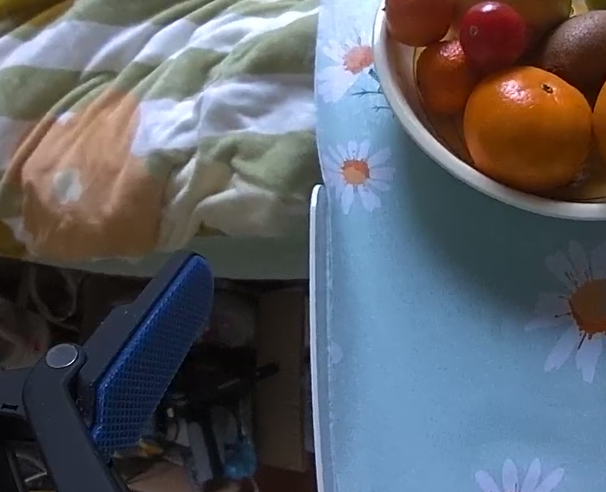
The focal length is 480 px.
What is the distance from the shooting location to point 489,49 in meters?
0.177

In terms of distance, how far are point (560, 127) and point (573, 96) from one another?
18 mm

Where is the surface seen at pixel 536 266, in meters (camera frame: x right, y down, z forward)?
(0.103, 0.013, 0.196)

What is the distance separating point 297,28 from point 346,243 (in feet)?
1.054

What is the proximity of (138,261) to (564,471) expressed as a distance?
533 mm

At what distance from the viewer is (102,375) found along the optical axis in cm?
8.2

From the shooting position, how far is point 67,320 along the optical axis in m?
0.853

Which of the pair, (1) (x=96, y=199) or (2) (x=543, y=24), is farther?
(1) (x=96, y=199)

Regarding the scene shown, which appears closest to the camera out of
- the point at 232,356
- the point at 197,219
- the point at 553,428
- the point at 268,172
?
the point at 553,428

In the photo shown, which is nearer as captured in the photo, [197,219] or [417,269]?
[417,269]

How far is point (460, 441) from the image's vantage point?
181 mm

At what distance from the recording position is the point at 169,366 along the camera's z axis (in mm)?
104

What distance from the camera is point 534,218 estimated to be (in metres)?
0.203

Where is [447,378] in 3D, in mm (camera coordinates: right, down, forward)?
(57, 59, 191)

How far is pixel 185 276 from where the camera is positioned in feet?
0.370

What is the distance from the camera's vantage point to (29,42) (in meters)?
0.565

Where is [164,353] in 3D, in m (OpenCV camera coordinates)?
(-0.031, 0.025, 0.102)

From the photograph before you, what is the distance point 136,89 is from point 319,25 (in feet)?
1.177

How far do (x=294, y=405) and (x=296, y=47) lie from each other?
0.519 m

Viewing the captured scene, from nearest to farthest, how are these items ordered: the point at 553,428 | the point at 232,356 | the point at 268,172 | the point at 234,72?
1. the point at 553,428
2. the point at 268,172
3. the point at 234,72
4. the point at 232,356

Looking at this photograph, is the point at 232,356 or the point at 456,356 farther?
the point at 232,356

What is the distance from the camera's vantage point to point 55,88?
1.831ft

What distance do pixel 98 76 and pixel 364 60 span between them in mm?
458
